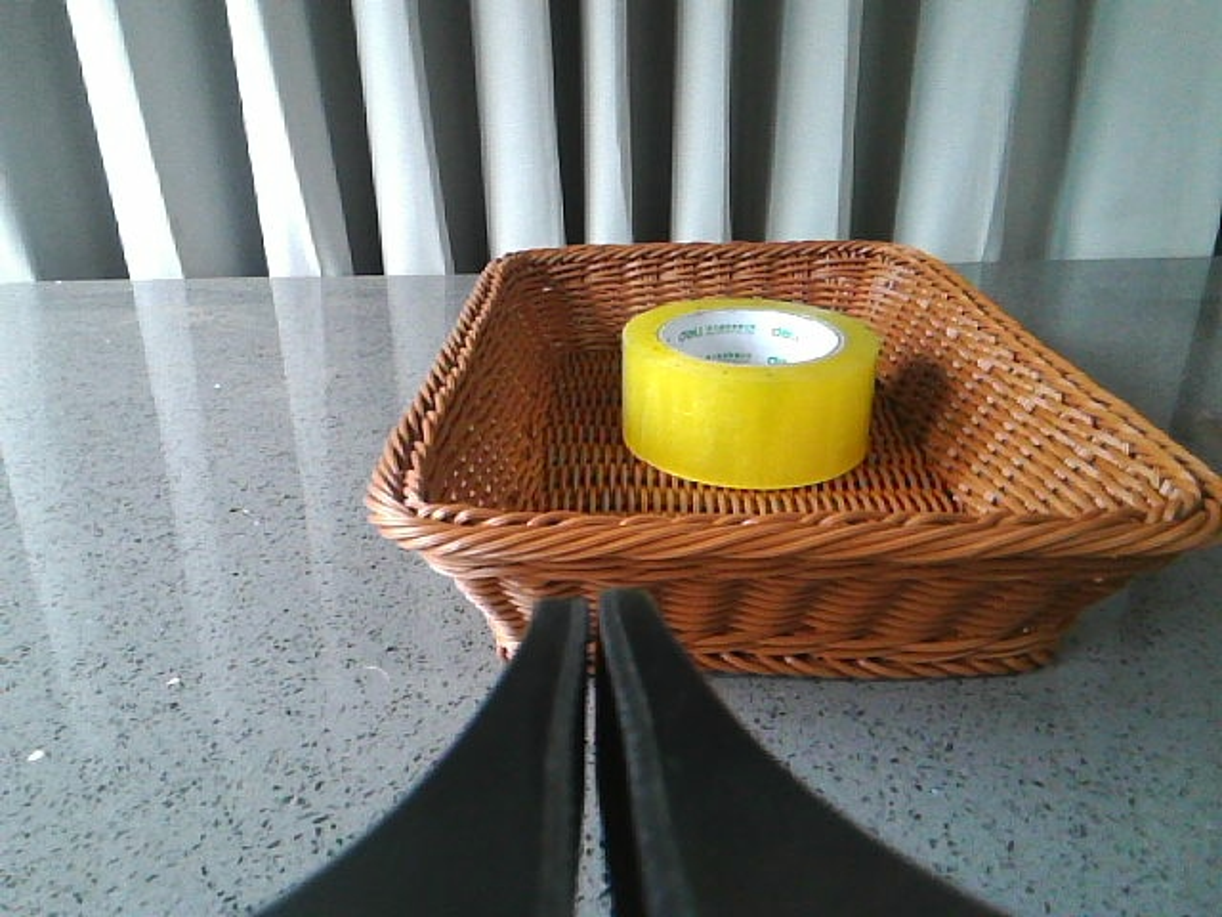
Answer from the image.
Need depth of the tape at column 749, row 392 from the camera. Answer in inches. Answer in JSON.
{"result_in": 14.5}
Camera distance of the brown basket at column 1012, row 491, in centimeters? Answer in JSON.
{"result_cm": 34.3}
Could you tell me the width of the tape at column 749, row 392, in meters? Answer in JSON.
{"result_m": 0.106}
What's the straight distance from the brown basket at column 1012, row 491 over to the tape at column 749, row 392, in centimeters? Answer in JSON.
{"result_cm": 10.2}
